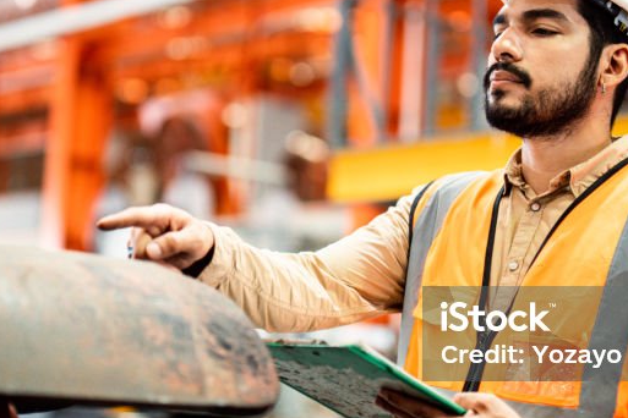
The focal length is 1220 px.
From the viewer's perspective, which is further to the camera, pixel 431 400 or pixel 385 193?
pixel 385 193

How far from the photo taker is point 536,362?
2117mm

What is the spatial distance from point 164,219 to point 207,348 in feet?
2.05

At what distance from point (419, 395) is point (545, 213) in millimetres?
648

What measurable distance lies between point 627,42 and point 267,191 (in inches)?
669

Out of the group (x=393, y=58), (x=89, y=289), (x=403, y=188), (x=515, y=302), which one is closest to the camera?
(x=89, y=289)

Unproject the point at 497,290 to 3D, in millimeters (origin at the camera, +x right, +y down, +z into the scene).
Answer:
(337, 149, 2248)

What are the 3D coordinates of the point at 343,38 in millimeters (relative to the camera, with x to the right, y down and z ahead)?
(240, -1398, 9995)

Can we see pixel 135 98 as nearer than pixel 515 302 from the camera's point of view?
No

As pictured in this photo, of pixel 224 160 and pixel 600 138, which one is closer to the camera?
pixel 600 138

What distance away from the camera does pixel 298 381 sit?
2058 millimetres

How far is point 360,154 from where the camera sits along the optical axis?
371 inches

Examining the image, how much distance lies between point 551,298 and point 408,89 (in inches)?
456

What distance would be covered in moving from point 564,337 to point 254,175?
16.0 metres

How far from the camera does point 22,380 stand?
133 centimetres

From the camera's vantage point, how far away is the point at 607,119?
233 cm

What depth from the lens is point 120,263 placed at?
5.22 feet

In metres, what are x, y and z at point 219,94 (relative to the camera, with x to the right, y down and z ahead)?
(-1.44, -1.75, 18.62)

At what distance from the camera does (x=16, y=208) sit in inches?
971

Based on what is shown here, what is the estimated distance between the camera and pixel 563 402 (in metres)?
2.06

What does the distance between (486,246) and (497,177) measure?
7.2 inches

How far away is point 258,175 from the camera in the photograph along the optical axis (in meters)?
18.4

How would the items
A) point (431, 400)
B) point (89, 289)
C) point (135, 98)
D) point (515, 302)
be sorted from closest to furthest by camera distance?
point (89, 289), point (431, 400), point (515, 302), point (135, 98)
